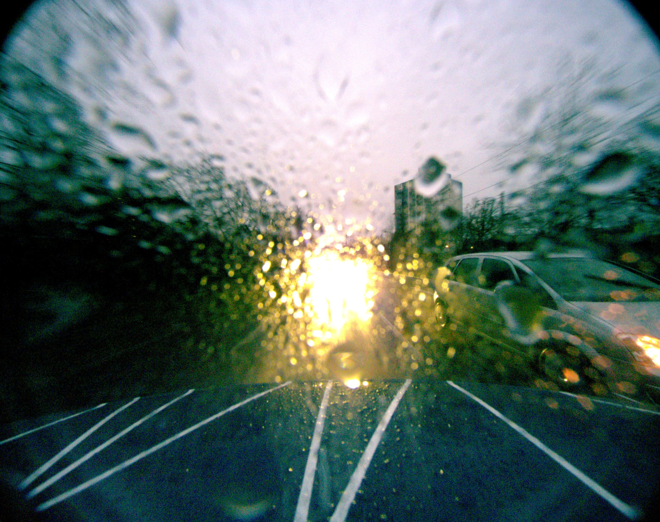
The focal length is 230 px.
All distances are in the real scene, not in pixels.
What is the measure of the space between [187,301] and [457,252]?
6062cm

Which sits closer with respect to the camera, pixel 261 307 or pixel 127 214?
pixel 261 307

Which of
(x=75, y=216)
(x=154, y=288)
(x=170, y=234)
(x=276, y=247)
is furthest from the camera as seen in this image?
(x=276, y=247)

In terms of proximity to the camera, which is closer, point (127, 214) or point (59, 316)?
point (59, 316)

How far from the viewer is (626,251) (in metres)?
25.0

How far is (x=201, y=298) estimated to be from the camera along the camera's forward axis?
8898 mm

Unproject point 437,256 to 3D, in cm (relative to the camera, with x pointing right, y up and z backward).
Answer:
(2793, 199, -6069)

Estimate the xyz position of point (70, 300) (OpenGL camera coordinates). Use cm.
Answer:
(-393, -56, -350)

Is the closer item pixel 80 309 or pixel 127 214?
pixel 80 309

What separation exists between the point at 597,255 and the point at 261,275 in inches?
1463

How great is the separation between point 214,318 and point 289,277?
14.2 m

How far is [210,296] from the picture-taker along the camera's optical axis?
937 cm

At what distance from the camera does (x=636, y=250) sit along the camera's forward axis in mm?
24284

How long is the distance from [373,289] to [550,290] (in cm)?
923

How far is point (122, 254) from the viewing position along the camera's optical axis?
9659mm

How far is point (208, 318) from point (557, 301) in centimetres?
738

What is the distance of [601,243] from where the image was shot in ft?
94.2

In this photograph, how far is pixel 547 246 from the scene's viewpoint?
31.3m

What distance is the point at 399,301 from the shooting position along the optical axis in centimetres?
871

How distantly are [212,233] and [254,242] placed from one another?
23.9 ft

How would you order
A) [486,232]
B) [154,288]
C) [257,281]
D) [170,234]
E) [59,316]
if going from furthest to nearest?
[486,232] → [257,281] → [170,234] → [154,288] → [59,316]

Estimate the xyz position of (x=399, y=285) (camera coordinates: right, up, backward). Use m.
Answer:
(4.02, -1.29, -13.66)

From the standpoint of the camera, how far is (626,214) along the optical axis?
85.3 feet
